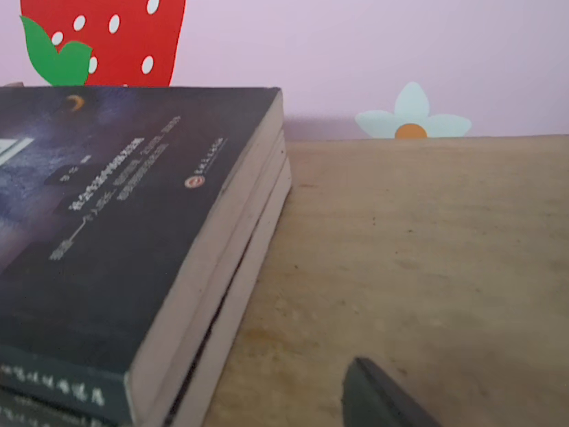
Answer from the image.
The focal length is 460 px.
**The spot at 127,400 to the spot at 563,198, how far? (Unit: centimeters)**
About 17.8 cm, straight-line.

**Which is farther out, the spot at 496,159 or the spot at 355,391?**
the spot at 496,159

**Give me the depth of the spot at 419,124. (Unit: centimeters)**
Approximately 33.5 cm.

**Find the depth of the spot at 127,400. (Unit: centimeters)**
Maybe 8.8 cm.

**Compared with the spot at 72,337, is the spot at 469,169 farther from the camera?**
yes

**Say how far the spot at 469,169 is from the spot at 355,391. (Unit: centimeters)**
They're about 14.8 cm apart.

**Depth estimate for the spot at 563,198, please. (Unit: centimeters)**
Approximately 20.7 cm.

